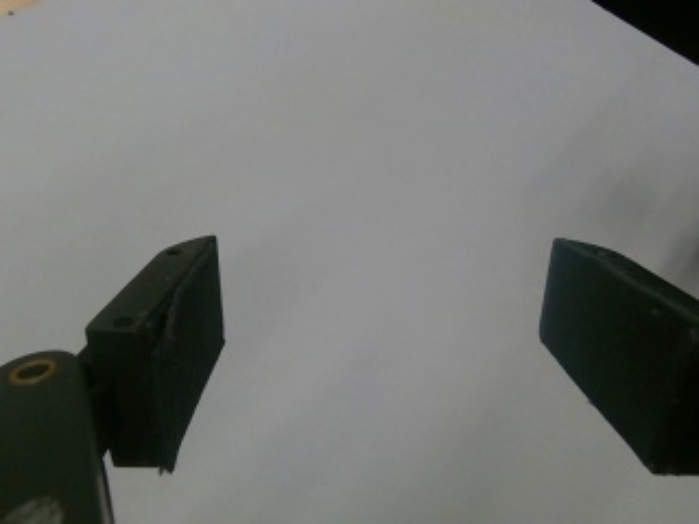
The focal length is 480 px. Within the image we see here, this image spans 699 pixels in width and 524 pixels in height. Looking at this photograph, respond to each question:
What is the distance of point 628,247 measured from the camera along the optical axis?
299 mm

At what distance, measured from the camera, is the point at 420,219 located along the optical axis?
0.895ft

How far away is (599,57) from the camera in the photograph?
0.40 metres

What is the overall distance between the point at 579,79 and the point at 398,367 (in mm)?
291

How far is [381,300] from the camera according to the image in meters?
0.24

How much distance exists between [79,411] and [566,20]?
1.558 ft

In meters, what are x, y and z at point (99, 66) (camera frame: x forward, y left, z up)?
(0.273, 0.148, 0.115)

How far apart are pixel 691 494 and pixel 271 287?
22.3cm

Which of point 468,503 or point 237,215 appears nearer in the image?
point 468,503

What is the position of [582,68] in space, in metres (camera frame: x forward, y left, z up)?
(0.384, -0.186, 0.155)

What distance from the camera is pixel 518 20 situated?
39.7 centimetres

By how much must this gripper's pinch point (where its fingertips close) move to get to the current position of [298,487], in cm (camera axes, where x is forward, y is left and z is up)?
(7.9, 2.7, -9.0)

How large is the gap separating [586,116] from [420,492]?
0.29 meters

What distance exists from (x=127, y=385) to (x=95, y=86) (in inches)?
10.12

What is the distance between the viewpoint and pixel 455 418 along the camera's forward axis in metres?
0.22

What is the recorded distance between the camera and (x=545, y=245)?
0.938 feet

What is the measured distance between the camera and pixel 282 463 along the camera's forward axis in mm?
194

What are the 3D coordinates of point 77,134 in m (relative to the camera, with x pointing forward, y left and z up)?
(0.248, 0.146, 0.068)

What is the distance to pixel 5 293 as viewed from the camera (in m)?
0.20

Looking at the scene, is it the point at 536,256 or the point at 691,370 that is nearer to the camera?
the point at 691,370

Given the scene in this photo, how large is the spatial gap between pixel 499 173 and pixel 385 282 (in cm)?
11.9

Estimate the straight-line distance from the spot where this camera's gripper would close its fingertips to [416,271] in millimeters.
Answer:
146

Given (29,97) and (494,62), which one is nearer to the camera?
(29,97)

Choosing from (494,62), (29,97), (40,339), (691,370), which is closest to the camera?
(691,370)

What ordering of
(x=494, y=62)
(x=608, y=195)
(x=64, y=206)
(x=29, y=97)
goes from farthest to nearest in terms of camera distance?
(x=494, y=62), (x=608, y=195), (x=29, y=97), (x=64, y=206)

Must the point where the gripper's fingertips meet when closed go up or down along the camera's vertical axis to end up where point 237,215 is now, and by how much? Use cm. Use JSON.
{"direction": "up", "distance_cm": 2.7}

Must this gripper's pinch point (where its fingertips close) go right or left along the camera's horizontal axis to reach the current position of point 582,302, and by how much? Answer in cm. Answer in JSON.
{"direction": "right", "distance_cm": 3.8}
